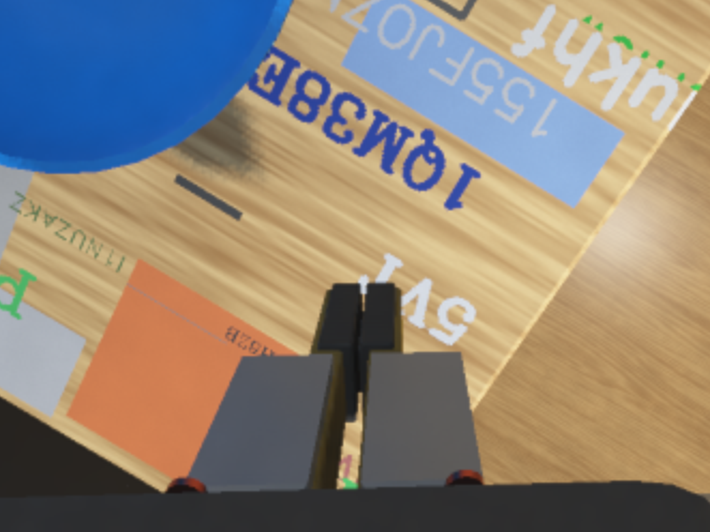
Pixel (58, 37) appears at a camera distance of 0.187 metres.
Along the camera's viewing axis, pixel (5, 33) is 0.185 metres out.
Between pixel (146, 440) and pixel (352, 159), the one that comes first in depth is pixel (352, 159).
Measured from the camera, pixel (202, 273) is 0.204 metres away.
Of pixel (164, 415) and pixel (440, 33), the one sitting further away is pixel (164, 415).
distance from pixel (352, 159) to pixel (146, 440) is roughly 0.131 metres
